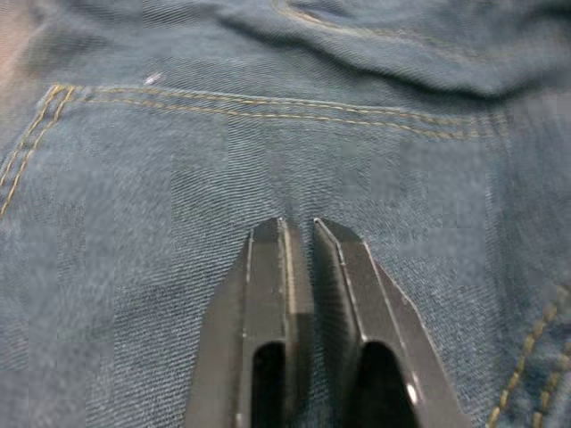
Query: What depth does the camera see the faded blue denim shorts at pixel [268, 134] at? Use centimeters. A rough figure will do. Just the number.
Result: 12
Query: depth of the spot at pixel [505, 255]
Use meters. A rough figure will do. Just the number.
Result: 0.09
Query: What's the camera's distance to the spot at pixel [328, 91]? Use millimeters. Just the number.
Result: 126
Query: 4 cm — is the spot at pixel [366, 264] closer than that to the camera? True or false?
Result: False.
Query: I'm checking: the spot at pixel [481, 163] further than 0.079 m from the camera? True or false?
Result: True.
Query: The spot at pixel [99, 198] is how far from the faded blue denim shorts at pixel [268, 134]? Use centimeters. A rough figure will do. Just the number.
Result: 6
